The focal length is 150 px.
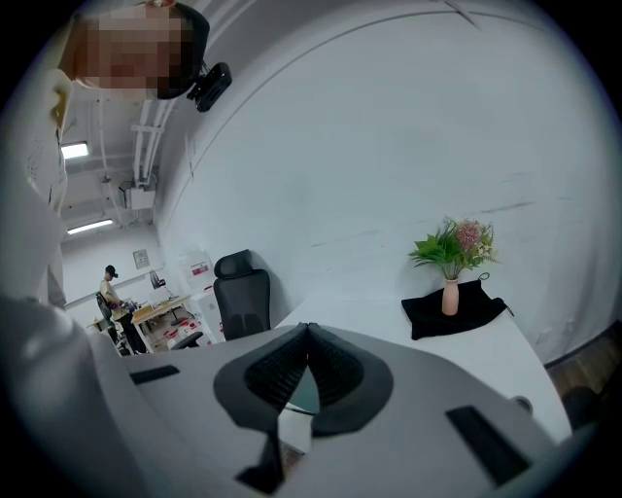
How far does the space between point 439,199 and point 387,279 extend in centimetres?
36.9

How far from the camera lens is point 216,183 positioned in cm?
100.1

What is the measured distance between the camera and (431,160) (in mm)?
382

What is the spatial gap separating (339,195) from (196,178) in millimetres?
1480

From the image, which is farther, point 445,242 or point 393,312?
point 393,312

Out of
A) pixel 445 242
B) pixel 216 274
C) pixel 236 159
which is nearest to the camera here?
pixel 445 242

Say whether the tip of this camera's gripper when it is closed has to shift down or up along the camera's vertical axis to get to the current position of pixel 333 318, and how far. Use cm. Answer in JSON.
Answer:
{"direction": "down", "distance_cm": 23.3}

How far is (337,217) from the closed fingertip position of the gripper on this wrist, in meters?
0.560

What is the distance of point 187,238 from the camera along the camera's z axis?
1.622 m

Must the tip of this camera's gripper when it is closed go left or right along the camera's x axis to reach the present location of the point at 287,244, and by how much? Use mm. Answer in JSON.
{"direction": "left", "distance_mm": 121}

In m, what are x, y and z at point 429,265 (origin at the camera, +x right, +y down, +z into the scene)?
(0.453, 0.053, 0.473)

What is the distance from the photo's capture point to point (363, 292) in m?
0.635

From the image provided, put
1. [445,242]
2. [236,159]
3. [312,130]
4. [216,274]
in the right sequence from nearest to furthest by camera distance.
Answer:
[445,242], [312,130], [236,159], [216,274]

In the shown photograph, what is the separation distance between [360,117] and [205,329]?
2078 mm

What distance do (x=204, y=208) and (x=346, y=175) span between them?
4.292 feet

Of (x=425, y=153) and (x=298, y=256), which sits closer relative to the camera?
(x=425, y=153)

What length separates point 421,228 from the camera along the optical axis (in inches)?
18.22

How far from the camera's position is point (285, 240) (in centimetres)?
78.5

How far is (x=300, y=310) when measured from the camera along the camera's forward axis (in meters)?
0.728

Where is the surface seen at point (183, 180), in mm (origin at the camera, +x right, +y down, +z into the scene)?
(-1591, -882, 1383)

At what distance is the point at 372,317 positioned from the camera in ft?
1.686

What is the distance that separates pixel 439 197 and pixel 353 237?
1.201ft

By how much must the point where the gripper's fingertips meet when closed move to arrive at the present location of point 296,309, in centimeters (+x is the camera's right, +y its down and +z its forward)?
(-6.8, 26.0, 64.5)

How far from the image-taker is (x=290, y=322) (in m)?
0.642

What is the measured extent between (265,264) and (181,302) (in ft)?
6.548

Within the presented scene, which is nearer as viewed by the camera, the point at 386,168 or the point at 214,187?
the point at 386,168

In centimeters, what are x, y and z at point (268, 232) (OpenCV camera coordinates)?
(-24.5, -10.6, 83.3)
